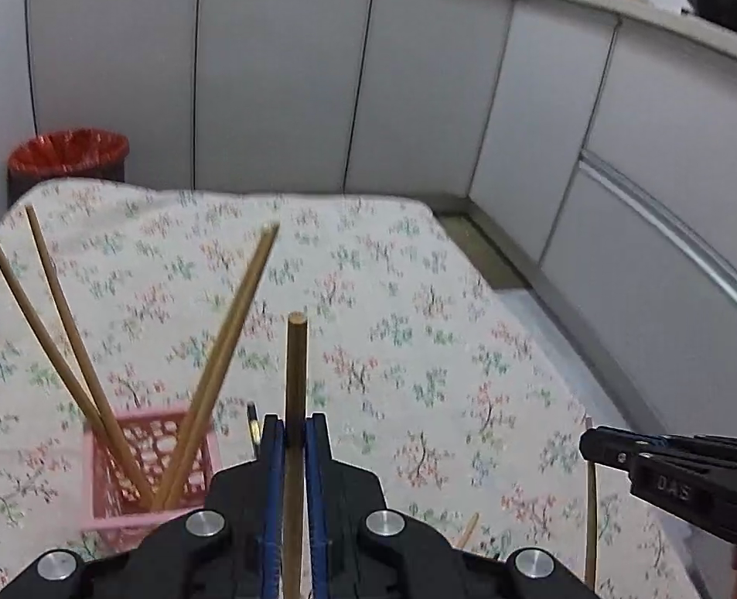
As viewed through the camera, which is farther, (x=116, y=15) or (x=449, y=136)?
(x=449, y=136)

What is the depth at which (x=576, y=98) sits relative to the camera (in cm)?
93.9

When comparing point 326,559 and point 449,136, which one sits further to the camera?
point 449,136

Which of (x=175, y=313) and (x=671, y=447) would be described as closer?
(x=671, y=447)

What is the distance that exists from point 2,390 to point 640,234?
102.0 centimetres

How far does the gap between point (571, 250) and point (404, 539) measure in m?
1.07

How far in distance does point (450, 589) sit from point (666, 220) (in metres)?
0.92

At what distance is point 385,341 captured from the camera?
0.48 meters

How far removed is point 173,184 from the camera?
1089 mm

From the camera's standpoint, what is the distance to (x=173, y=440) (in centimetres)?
26.2

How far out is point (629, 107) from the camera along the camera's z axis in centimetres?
80.2

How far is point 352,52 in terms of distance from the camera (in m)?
1.03

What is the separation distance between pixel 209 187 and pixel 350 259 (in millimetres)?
706

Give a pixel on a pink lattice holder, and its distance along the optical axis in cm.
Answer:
(148, 467), 26.9 cm

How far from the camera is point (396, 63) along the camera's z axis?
1086mm

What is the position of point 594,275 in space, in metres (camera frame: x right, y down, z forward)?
(0.500, -0.056, 0.967)

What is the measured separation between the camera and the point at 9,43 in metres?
0.65

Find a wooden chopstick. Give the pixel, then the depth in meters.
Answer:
[296, 376], 0.114 meters

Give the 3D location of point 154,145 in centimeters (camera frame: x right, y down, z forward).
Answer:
(-49.7, -37.4, 100.9)

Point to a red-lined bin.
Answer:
(67,163)
